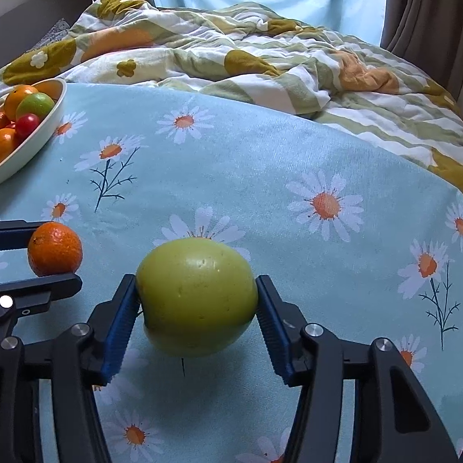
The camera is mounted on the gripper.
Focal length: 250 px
Would you mind estimating how wide the green apple is (inches)?
1.9 inches
Find the depth of the tablecloth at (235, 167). (in inches)
7.5 inches
Of the filled bowl and the green apple, which has the smaller depth?
The green apple
